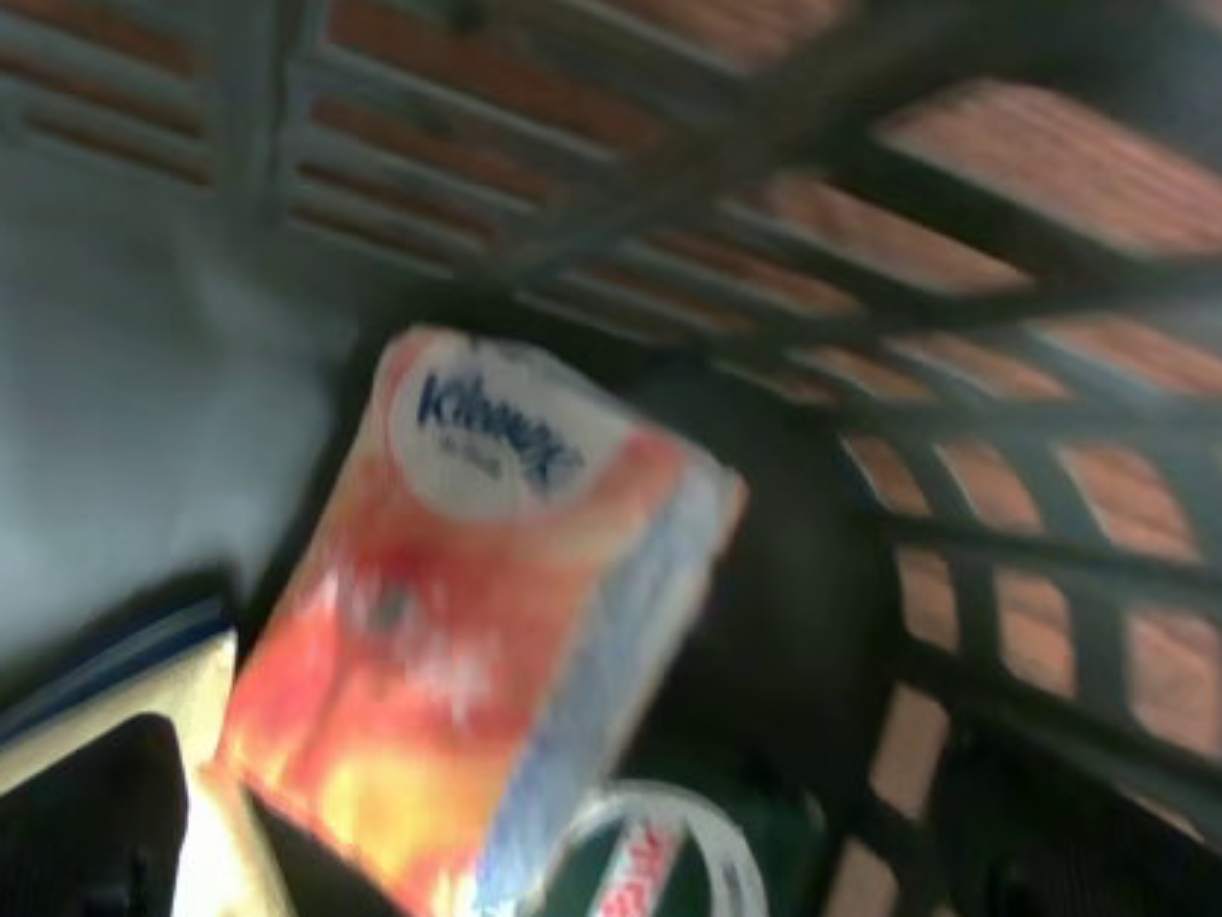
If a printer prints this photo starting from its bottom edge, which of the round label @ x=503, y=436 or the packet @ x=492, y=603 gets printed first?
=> the packet
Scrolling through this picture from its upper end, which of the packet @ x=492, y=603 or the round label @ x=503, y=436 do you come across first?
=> the round label
